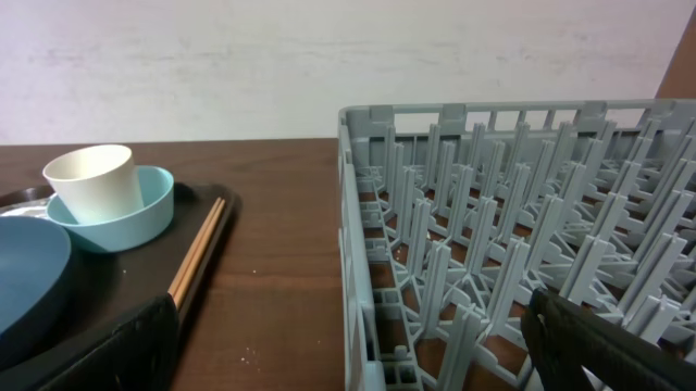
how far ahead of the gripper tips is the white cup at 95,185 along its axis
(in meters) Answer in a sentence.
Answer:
Counting only the direction the gripper points, the white cup at 95,185 is ahead of the jaw tips by 0.223m.
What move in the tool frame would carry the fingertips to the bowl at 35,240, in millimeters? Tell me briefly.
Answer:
Move the gripper 290mm to the left, 104mm down and 204mm forward.
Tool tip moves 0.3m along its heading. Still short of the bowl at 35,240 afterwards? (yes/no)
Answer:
no
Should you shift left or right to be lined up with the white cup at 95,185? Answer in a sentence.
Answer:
Measured against the claw, the white cup at 95,185 lies left.
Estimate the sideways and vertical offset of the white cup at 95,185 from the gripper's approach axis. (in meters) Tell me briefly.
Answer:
It's 0.231m to the left and 0.055m down.
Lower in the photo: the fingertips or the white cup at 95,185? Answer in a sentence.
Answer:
In the photo, the fingertips appear lower than the white cup at 95,185.
